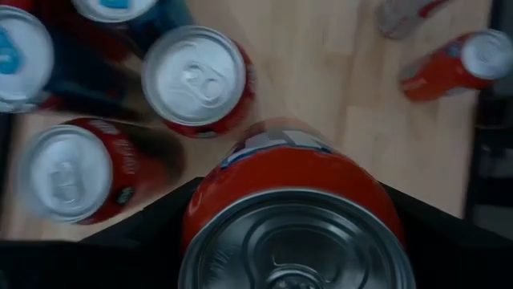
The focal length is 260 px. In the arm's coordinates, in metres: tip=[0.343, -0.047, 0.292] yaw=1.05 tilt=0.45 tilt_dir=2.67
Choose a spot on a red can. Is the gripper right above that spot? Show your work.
Red can: pixel (292, 210)
Spot straight below the gripper: (282, 192)
Gap right in the image ≈ 0.000 m
Gap up in the image ≈ -0.001 m
Image right, in the arm's axes = (cos(yaw), sin(yaw)) = (cos(1.05), sin(1.05)) = (0.498, 0.867)
Image up, in the arm's axes = (-sin(yaw), cos(yaw)) = (-0.867, 0.498)
Move = gap right · image right + gap up · image up = 0.000 · (0.498, 0.867) + (-0.001) · (-0.867, 0.498) = (0.001, 0.000) m
New position = tip + move = (0.343, -0.047) + (0.001, 0.000) = (0.344, -0.047) m
Length of the move = √(0.001² + 0.000²) = 0.001 m
Lined up (within 0.02 m)? 0.001 < 0.02, so yes
